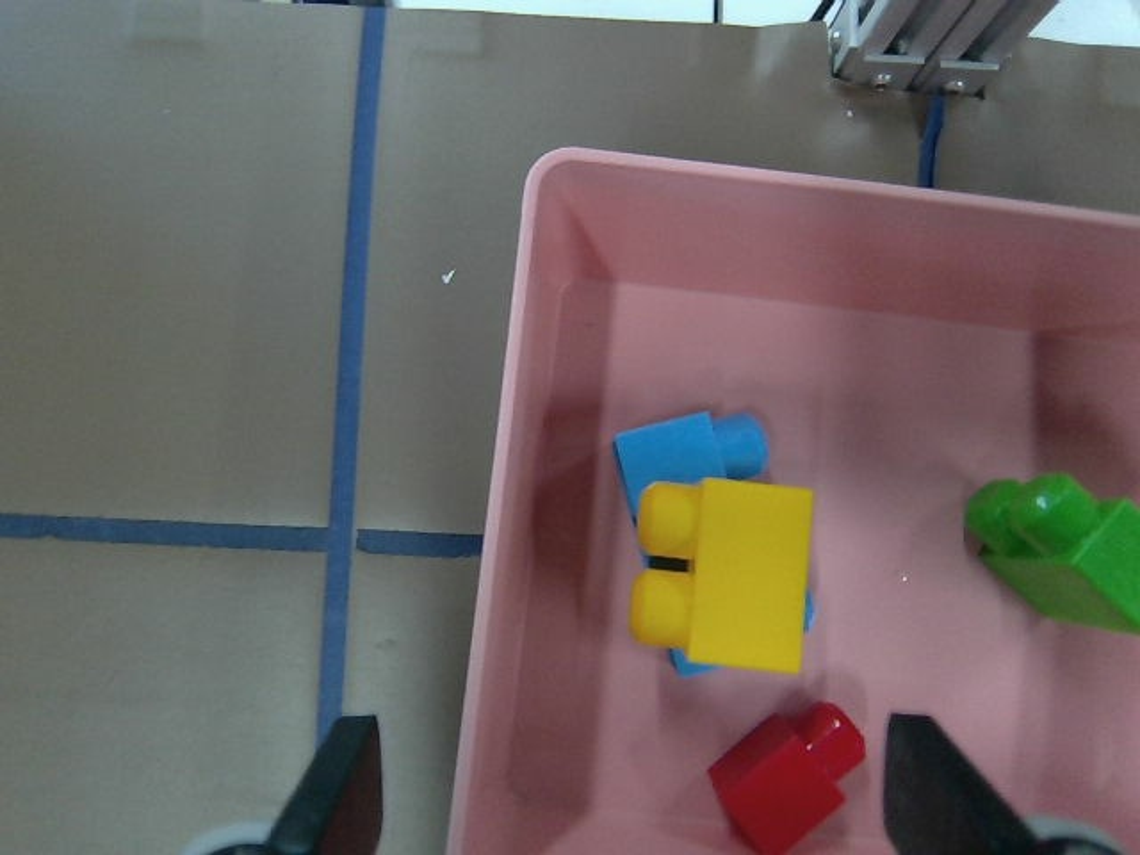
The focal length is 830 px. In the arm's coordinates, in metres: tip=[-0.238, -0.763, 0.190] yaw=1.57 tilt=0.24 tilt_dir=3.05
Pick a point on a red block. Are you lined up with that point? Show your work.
Red block: pixel (773, 782)
Going straight down, the gripper lands at: (600, 626)
Offset right in the picture ≈ 0.062 m
Offset up in the picture ≈ -0.055 m
Picture right, in the arm's axes = (cos(yaw), sin(yaw)) = (cos(1.57), sin(1.57)) = (0.001, 1.000)
Picture up, in the arm's axes = (-sin(yaw), cos(yaw)) = (-1.000, 0.001)
Move = offset right × picture right + offset up × picture up = 0.062 × (0.001, 1.000) + (-0.055) × (-1.000, 0.001) = (0.055, 0.062) m
New position = tip + move = (-0.238, -0.763) + (0.055, 0.062) = (-0.183, -0.701) m
Length of the move = √(0.055² + 0.062²) = 0.083 m
Lined up (within 0.02 m)? 0.083 ≥ 0.02, so no
